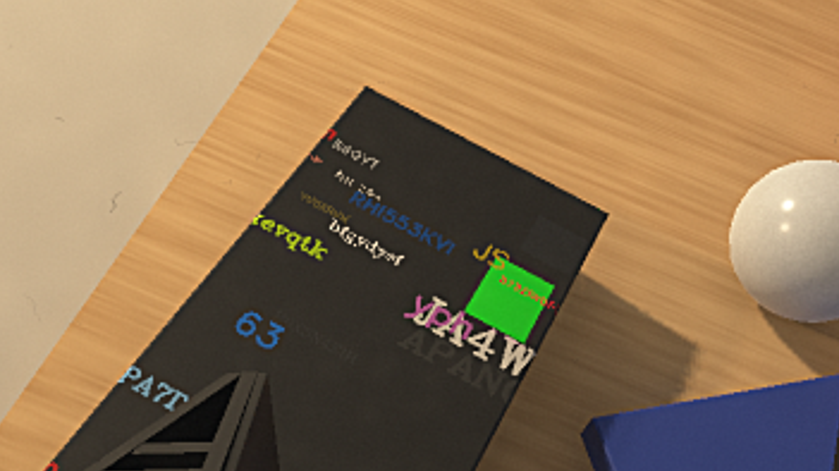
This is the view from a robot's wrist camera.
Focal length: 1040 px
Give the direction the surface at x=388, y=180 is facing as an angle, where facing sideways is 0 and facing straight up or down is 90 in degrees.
90°.
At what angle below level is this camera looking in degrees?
51°.
